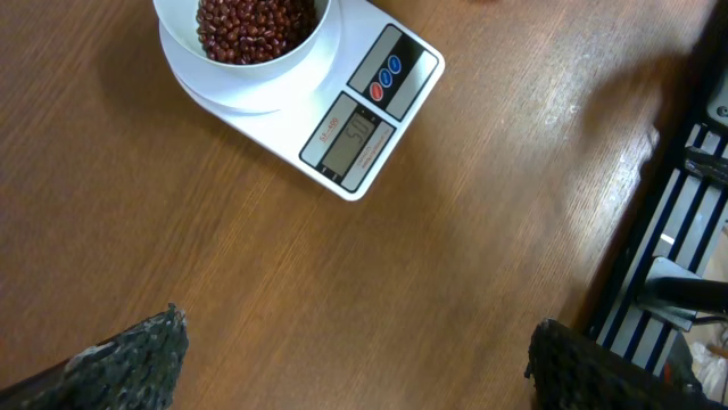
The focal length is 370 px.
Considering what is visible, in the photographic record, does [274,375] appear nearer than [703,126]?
Yes

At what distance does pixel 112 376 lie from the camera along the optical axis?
0.067 metres

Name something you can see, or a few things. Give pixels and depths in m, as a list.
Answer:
- scale (370,125): 0.311 m
- beans (256,23): 0.272 m

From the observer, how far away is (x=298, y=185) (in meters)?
0.320

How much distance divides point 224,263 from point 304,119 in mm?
138

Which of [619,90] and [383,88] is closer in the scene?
[383,88]

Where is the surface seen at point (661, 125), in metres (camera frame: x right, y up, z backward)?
(0.281, 0.075, -0.346)

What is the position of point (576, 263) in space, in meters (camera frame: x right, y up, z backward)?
(0.189, -0.052, -0.328)

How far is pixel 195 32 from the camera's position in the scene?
0.278 m

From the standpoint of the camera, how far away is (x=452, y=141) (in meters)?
0.332

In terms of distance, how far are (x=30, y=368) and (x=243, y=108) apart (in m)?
0.269

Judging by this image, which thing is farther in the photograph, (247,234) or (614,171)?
(614,171)

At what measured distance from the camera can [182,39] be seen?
25.1 centimetres

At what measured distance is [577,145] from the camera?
1.112 feet

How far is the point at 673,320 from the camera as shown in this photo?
1.003 feet

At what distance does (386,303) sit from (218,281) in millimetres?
142

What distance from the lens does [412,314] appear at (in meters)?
0.315

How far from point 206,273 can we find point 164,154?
10.9 centimetres
